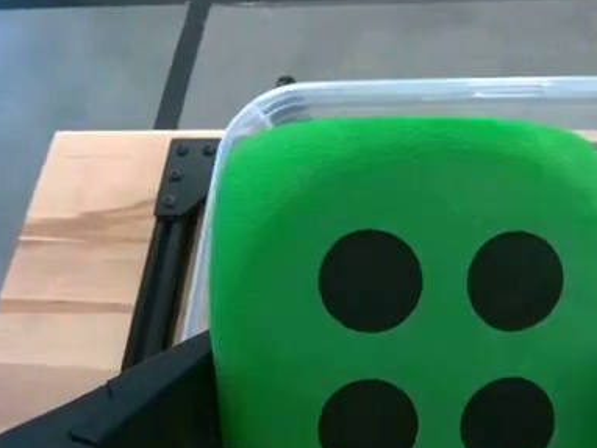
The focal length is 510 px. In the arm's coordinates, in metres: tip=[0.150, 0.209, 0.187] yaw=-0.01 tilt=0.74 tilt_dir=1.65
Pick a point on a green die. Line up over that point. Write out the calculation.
Green die: pixel (419, 317)
Spot straight below the gripper: (423, 338)
Gap right in the picture ≈ 0.000 m
Gap up in the picture ≈ -0.003 m
Picture right, in the arm's axes = (cos(yaw), sin(yaw)) = (cos(-0.01), sin(-0.01)) = (1.000, -0.010)
Picture up, in the arm's axes = (-sin(yaw), cos(yaw)) = (0.010, 1.000)
Move = gap right × picture right + gap up × picture up = 0.000 × (1.000, -0.010) + (-0.003) × (0.010, 1.000) = (0.000, -0.003) m
Goal = tip + move = (0.150, 0.209) + (0.000, -0.003) = (0.150, 0.206) m
Length of the move = √(0.000² + (-0.003)²) = 0.003 m
Lined up already (within 0.02 m)? 0.003 < 0.02, so yes
